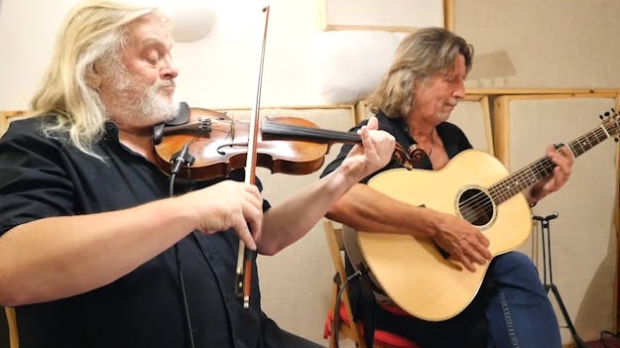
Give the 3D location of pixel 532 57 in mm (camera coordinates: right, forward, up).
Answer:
(1161, 2539, 612)

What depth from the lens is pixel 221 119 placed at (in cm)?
120

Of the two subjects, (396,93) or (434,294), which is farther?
(396,93)

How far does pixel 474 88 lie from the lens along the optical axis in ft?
8.07

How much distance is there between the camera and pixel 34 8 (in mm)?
1914

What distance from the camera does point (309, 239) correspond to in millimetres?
2078

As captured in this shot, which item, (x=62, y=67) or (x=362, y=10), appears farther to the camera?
(x=362, y=10)

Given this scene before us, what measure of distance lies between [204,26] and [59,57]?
111 cm

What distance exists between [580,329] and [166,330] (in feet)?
7.59

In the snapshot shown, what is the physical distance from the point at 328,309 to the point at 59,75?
1467 millimetres

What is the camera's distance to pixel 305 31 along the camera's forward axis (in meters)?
2.25

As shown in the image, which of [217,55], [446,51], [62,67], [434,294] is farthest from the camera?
[217,55]

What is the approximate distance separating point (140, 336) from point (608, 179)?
247 cm

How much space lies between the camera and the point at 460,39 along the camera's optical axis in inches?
73.4

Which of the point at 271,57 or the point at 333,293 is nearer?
the point at 333,293

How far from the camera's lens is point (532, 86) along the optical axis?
253 centimetres

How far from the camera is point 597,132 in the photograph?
1.86 m

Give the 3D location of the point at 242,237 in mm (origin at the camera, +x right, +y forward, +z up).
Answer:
(-102, 737, -96)

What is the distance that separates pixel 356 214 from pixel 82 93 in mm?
815

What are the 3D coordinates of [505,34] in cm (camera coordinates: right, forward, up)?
(100, 249, 72)

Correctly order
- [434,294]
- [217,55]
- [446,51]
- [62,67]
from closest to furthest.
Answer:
1. [62,67]
2. [434,294]
3. [446,51]
4. [217,55]

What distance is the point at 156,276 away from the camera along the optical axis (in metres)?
0.89

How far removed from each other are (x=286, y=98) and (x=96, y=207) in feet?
4.69
